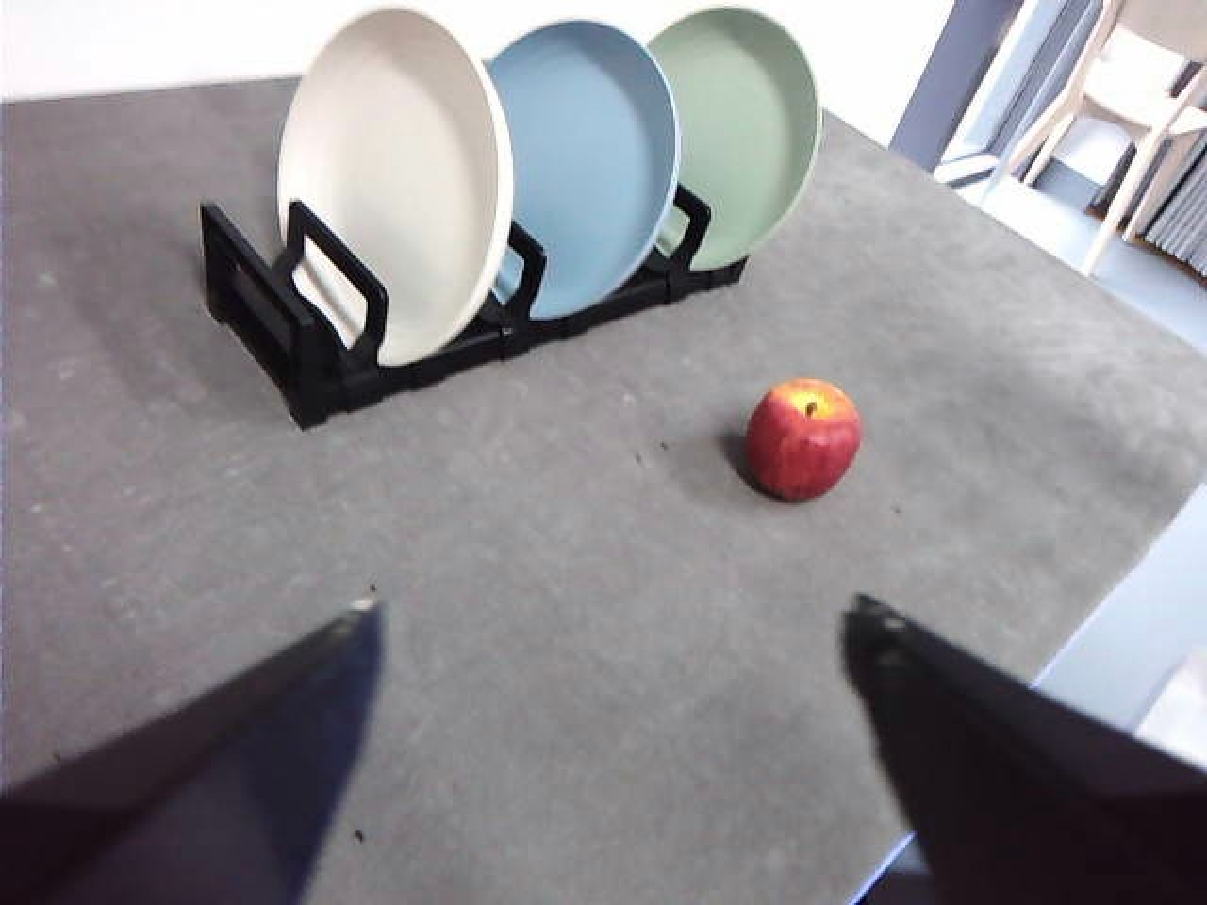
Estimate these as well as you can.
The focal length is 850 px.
the red apple est. width: 6.7 centimetres.
far object the pale green plate vs the red apple: The pale green plate.
